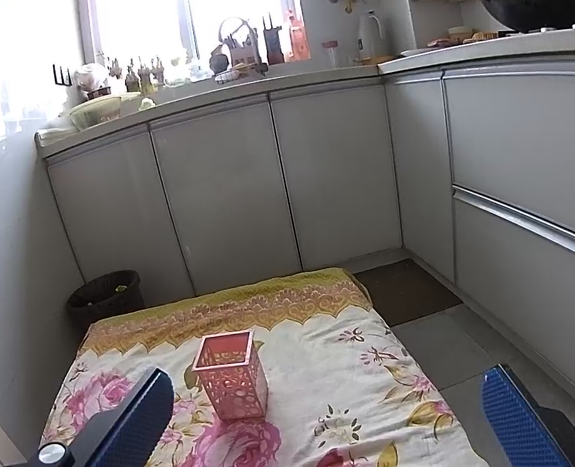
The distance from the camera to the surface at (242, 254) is 1.36 m.
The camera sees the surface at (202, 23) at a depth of 1.69 m.
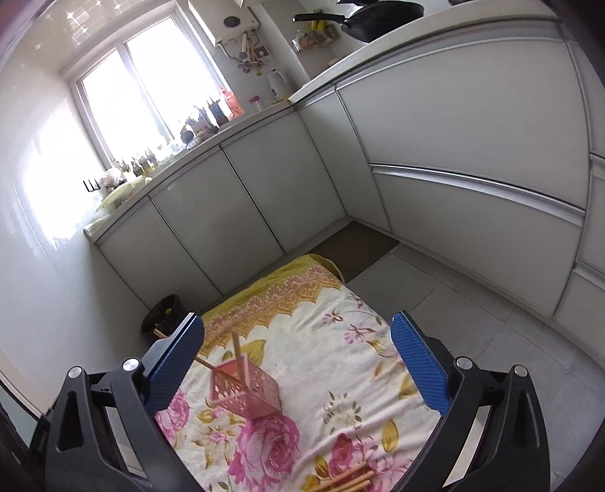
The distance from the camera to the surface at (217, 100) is 1.28 m.
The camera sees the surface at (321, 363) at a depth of 0.38 m.
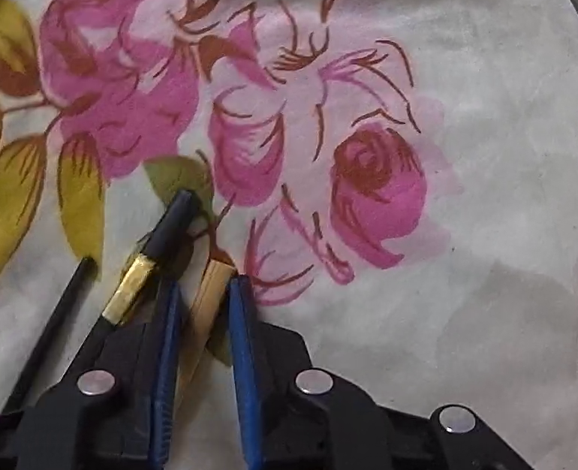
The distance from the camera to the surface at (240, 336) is 0.10 m.
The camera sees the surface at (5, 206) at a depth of 0.12 m.
